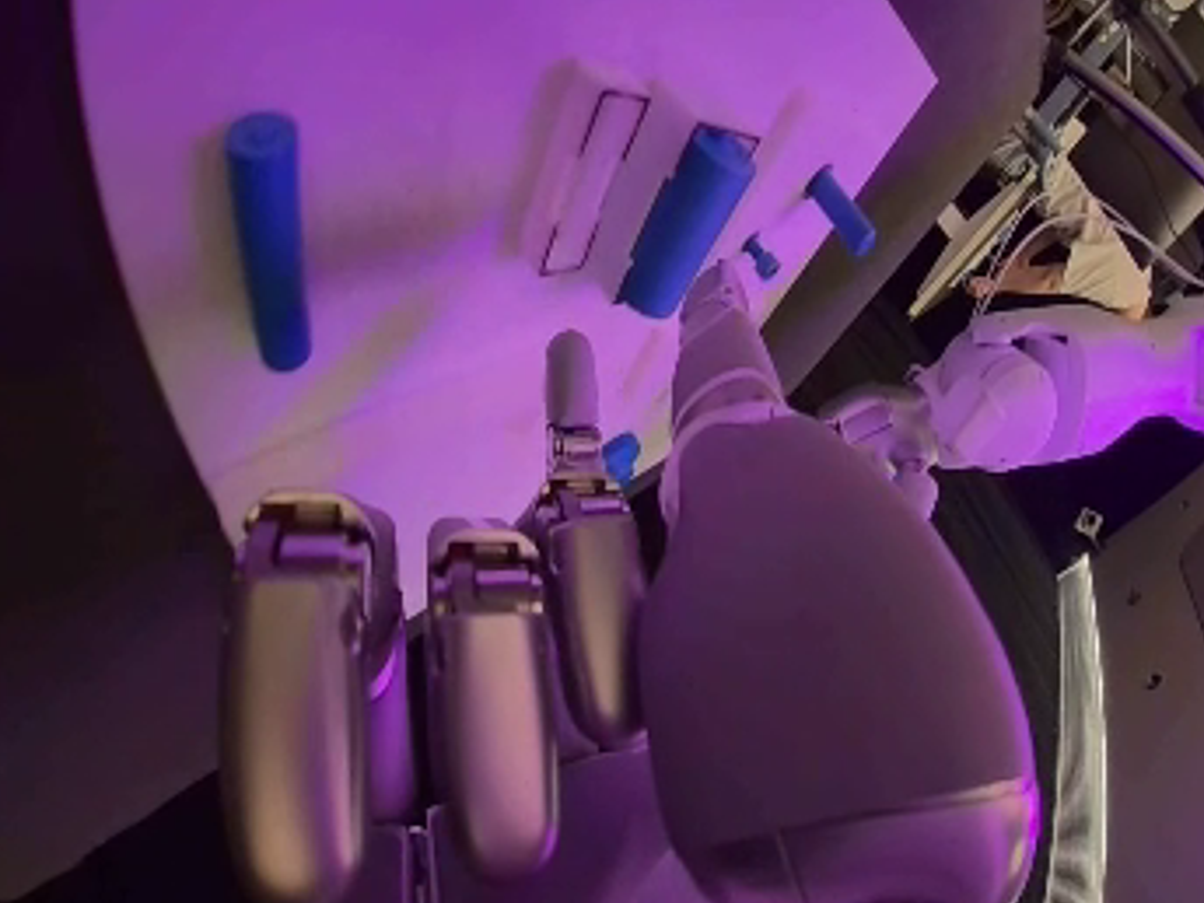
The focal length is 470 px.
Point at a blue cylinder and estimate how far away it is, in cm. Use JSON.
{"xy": [715, 166], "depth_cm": 13.1}
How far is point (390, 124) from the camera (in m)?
0.084
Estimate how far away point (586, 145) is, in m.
0.114
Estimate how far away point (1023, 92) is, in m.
0.398
